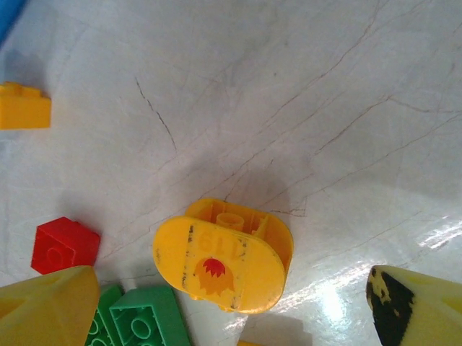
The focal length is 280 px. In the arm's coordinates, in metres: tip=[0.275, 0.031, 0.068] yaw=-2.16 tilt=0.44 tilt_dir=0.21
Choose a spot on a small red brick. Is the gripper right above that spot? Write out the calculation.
Small red brick: at (65, 245)
Spot straight below the gripper: (252, 248)
Error right in the image ≈ -0.114 m
Error up in the image ≈ -0.017 m
Image right, in the arm's axes = (cos(yaw), sin(yaw)) = (cos(-2.16), sin(-2.16)) = (-0.556, -0.831)
Image up, in the arm's axes = (-sin(yaw), cos(yaw)) = (0.831, -0.556)
Move = error right × image right + error up × image up = -0.114 × (-0.556, -0.831) + (-0.017) × (0.831, -0.556) = (0.049, 0.104) m
Goal = tip + move = (0.275, 0.031) + (0.049, 0.104) = (0.324, 0.135) m
Distance to move = √(0.049² + 0.104²) = 0.115 m
Lined up (within 0.02 m)? 0.115 ≥ 0.02, so no
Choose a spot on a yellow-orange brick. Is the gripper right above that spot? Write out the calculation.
Yellow-orange brick: at (24, 106)
Spot straight below the gripper: (252, 248)
Error right in the image ≈ -0.139 m
Error up in the image ≈ 0.064 m
Image right, in the arm's axes = (cos(yaw), sin(yaw)) = (cos(-2.16), sin(-2.16)) = (-0.556, -0.831)
Image up, in the arm's axes = (-sin(yaw), cos(yaw)) = (0.831, -0.556)
Move = error right × image right + error up × image up = -0.139 × (-0.556, -0.831) + 0.064 × (0.831, -0.556) = (0.130, 0.080) m
Goal = tip + move = (0.275, 0.031) + (0.130, 0.080) = (0.405, 0.111) m
Distance to move = √(0.130² + 0.080²) = 0.153 m
Lined up (within 0.02 m)? 0.153 ≥ 0.02, so no
